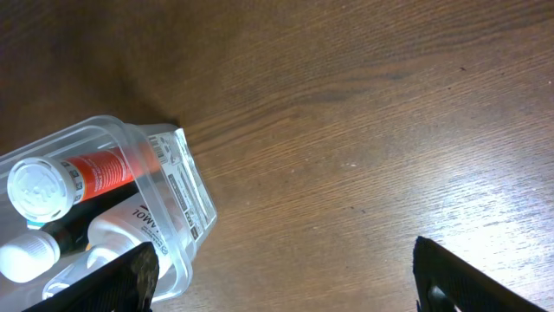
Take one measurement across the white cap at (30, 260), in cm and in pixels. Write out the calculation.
Actual span ~ 2.9 cm
Opposite edges: (17, 238), (39, 275)
Apparent span = sqrt((39 - 17)**2 + (275 - 238)**2) = 43 px
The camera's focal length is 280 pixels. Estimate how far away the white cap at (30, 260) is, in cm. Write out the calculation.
Distance from the camera = focal length * actual span / apparent span = 280 * 2.9 / 43 = 18.9 cm
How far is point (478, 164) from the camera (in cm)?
24.4
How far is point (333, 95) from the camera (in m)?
0.250
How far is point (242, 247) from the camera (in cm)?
29.0
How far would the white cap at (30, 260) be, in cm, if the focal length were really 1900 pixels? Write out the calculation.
Distance from the camera = focal length * actual span / apparent span = 1900 * 2.9 / 43 = 128.1 cm
